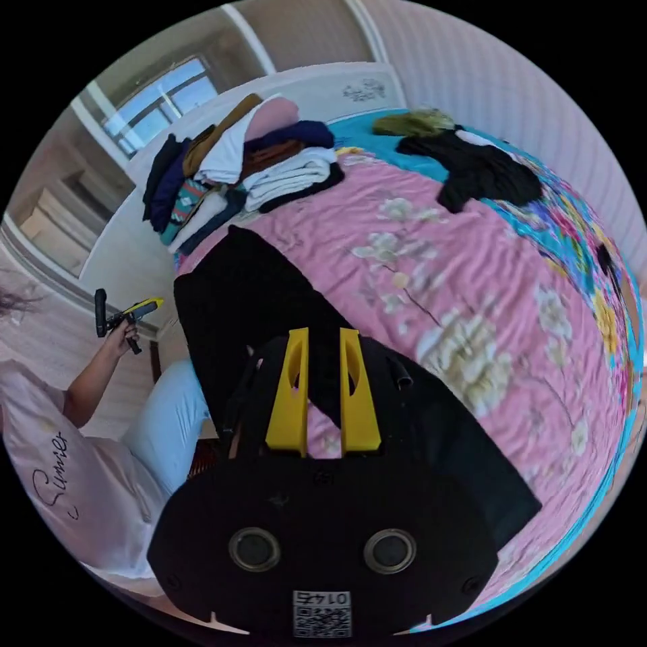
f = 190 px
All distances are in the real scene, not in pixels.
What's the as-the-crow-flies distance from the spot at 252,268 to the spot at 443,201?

Just about 47.5 cm.

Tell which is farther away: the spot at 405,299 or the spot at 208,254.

The farther one is the spot at 208,254.

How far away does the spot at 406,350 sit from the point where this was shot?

Maybe 26.5 cm.

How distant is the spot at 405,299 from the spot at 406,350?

~8.5 cm

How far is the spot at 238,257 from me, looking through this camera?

Around 42.3 cm.

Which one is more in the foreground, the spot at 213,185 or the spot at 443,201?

Should be the spot at 443,201.

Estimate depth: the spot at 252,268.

I'd say 39.5 cm.

